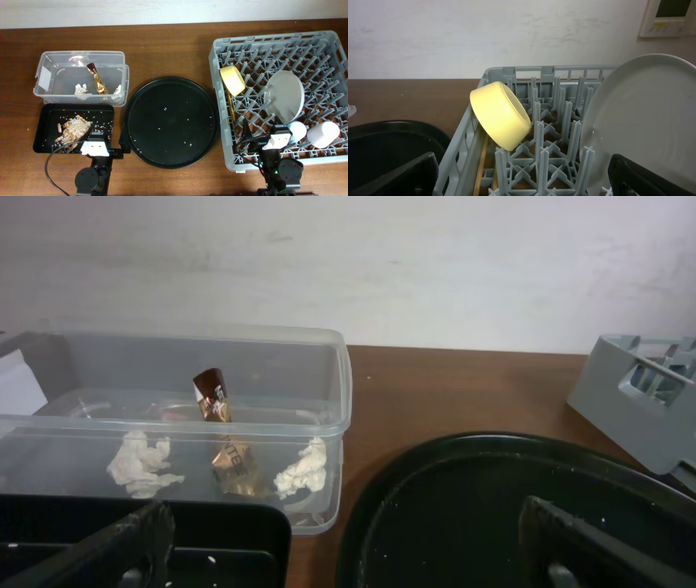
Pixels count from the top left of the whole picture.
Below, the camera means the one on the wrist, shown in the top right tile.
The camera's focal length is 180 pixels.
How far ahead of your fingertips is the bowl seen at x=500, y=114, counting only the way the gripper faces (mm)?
137mm more.
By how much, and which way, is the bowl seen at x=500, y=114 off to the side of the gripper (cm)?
2.8cm left.
